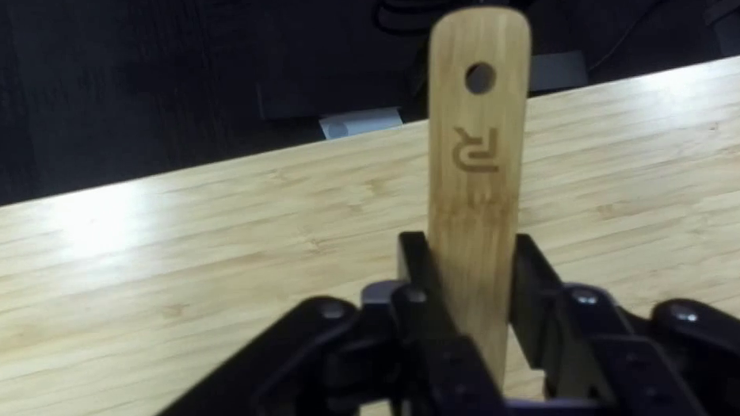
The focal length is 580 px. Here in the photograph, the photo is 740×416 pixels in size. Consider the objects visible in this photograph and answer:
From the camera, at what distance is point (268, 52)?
1.076 metres

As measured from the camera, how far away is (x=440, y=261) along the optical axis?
0.154 metres

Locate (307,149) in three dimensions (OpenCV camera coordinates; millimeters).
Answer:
(-27, -26, 255)

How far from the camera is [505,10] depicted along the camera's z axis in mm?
136

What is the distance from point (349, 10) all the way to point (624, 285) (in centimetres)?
95.4

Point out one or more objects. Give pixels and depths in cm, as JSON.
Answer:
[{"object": "spatula", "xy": [479, 152], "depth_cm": 14.6}]

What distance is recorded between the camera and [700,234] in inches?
10.90

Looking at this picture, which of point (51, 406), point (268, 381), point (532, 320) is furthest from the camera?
point (51, 406)

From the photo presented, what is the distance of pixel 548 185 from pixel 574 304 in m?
0.154

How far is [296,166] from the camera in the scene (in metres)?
0.254

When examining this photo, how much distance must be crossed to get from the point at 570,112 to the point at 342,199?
0.383ft

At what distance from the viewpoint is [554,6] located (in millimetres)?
1291

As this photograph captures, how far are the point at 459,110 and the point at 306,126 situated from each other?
0.945 meters

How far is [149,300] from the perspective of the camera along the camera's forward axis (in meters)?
0.241

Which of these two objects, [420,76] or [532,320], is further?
[420,76]

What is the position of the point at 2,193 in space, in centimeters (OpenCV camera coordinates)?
(-62.3, -2.4, 98.2)

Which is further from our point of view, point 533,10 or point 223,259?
point 533,10

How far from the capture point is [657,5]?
1322 millimetres
